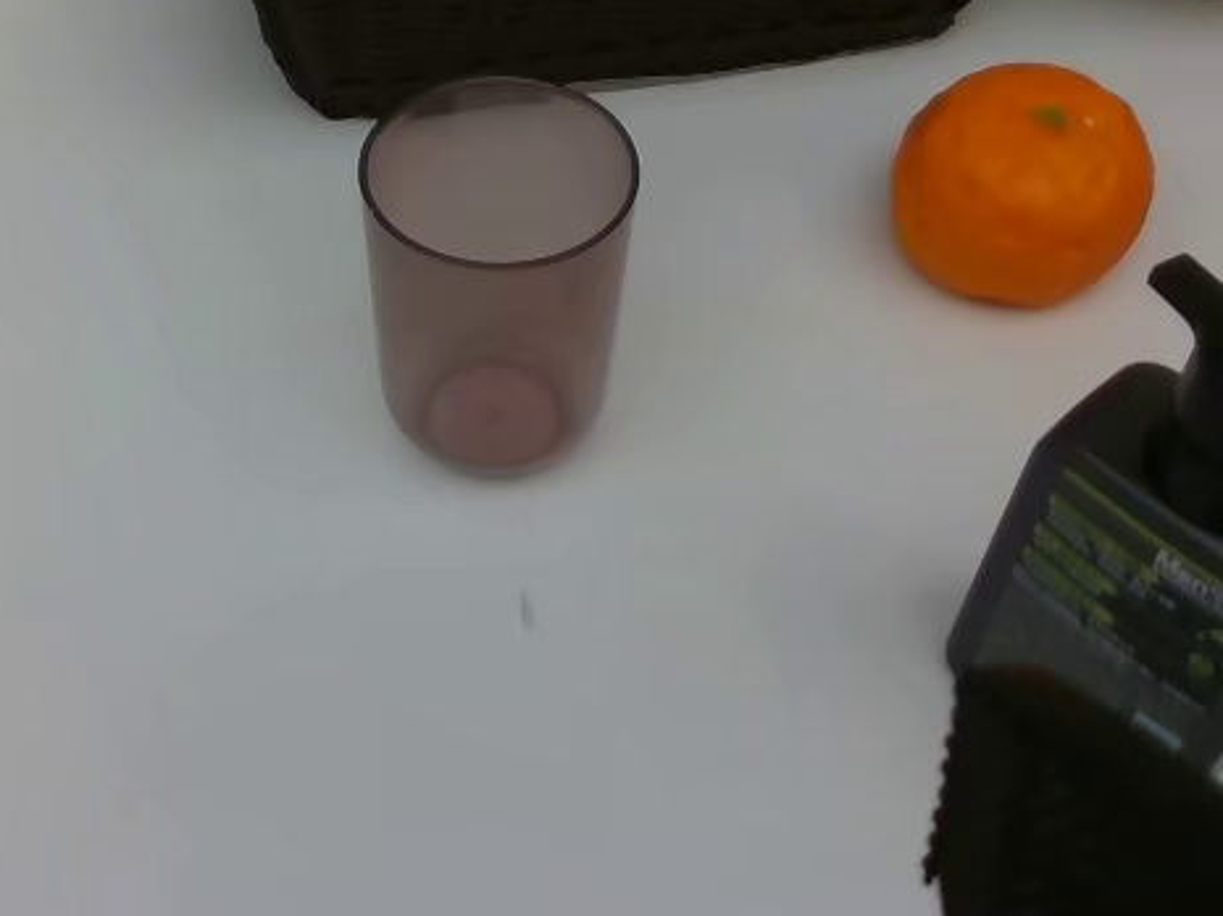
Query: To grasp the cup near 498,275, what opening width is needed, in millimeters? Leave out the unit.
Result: 64
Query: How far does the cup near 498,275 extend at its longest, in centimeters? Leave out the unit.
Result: 11.1
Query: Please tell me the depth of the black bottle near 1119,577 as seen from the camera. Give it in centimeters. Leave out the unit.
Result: 34.0
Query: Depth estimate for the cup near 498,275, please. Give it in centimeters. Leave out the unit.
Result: 37.7
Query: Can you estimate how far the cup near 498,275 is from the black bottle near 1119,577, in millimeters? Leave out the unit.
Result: 148
